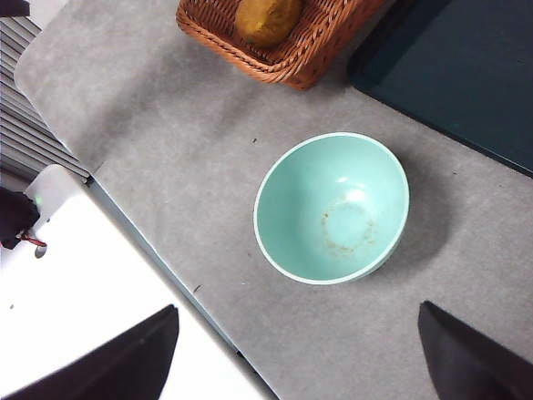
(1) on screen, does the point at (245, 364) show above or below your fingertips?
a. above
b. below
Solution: b
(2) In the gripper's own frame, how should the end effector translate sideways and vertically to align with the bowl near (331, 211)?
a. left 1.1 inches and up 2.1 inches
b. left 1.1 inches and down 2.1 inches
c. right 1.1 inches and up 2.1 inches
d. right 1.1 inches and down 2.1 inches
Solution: d
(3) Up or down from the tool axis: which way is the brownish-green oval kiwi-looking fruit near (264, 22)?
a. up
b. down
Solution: a
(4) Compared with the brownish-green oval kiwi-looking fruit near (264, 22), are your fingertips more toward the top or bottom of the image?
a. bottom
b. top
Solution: a
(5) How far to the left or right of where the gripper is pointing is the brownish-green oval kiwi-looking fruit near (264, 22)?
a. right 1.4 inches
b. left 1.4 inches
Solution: b
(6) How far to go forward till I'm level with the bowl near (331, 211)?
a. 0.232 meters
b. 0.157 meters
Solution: a
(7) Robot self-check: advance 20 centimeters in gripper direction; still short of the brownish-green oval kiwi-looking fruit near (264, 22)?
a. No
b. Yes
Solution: b
